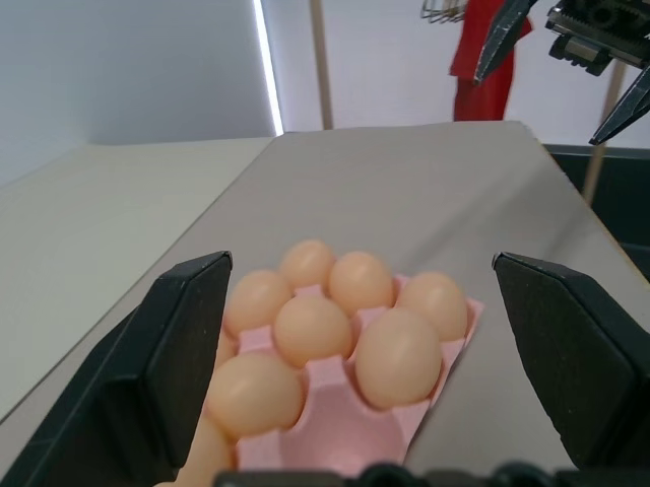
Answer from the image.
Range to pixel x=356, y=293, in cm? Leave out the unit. 22.9
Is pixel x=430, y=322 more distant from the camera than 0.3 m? no
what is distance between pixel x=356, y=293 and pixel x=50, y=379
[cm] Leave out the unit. 19.6
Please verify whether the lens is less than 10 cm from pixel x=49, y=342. no
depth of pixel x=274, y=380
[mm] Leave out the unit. 173
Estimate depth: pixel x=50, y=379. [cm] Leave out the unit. 24.4
